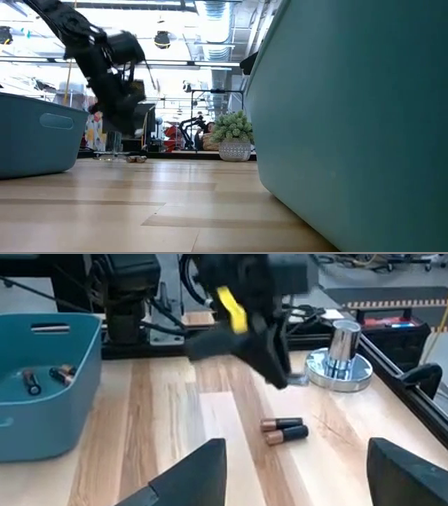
The lateral move that lines the hand up with the round silver stand located at (x=340, y=362) is 10.4 centimetres right.
Counting only the direction the gripper points, the round silver stand located at (x=340, y=362) is ahead of the jaw tips by 41.8 centimetres.
